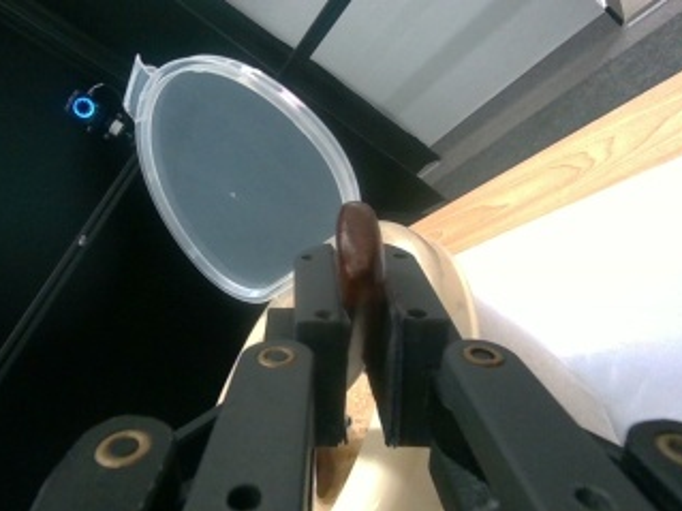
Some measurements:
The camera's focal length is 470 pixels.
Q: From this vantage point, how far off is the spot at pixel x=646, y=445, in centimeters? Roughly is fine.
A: I'd estimate 6 centimeters.
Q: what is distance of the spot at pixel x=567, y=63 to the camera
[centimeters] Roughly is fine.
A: Approximately 165 centimeters.
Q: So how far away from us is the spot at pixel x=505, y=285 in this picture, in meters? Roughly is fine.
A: Looks like 0.36 meters.
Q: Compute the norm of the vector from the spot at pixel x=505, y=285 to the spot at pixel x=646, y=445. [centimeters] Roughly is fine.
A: Looks like 31 centimeters.
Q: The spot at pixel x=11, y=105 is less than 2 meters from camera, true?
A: Yes
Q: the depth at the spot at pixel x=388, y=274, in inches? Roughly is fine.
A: 4 inches or so.
